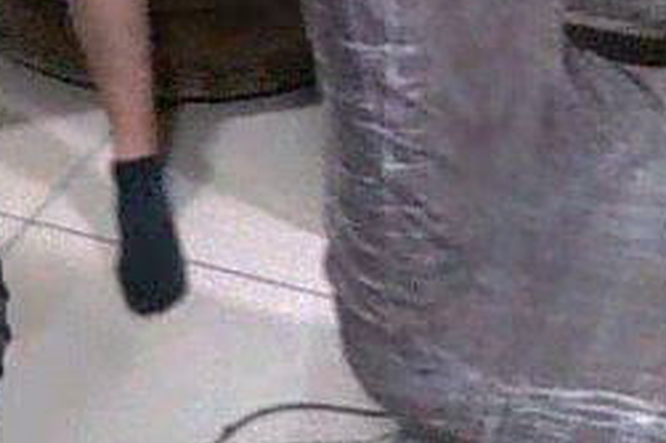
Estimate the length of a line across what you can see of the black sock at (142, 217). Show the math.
True size ≈ 19.3 cm
Endpoints: (133, 160), (158, 311)
Size in the image = √((158 − 133)² + (311 − 160)²) = 153 px
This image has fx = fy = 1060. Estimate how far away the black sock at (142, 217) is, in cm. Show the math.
Distance = focal length × true size / size in the image = 1060 × 19.3 / 153 = 133.7 cm
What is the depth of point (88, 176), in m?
1.45
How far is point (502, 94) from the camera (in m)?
0.69
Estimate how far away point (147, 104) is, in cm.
131.1
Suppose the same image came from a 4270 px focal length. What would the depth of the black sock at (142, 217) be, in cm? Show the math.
Distance = focal length × true size / size in the image = 4270 × 19.3 / 153 = 538.6 cm
